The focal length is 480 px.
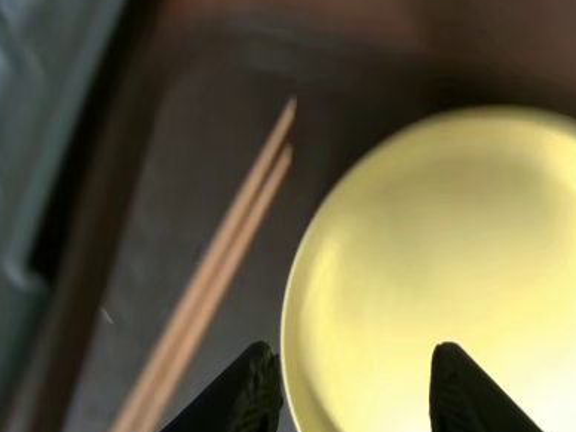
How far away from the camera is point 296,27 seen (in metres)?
0.22

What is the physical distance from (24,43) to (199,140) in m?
0.07

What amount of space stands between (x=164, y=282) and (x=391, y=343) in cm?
10.2

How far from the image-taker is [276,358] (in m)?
0.21

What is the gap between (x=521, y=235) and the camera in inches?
8.46

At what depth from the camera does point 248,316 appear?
8.42 inches

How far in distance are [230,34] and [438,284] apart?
0.15 metres

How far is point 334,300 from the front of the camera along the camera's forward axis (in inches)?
8.39

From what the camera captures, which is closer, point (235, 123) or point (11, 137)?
point (11, 137)

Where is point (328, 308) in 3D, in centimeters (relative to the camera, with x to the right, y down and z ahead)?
(1.8, 4.0, 21.3)

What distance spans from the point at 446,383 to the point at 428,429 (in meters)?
0.15

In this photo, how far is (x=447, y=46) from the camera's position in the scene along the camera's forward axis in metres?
0.23

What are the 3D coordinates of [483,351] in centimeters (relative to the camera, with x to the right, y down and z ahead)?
(8.8, 6.1, 21.1)

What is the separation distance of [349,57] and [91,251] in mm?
143

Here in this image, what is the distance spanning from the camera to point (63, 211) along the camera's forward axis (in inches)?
8.41

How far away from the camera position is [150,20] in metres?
0.22

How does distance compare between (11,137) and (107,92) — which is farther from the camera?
(107,92)

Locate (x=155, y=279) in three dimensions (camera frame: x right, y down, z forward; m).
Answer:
(-0.056, 0.027, 0.216)

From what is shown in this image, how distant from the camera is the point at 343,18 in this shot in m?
0.23

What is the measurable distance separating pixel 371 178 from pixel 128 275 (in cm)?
11.3
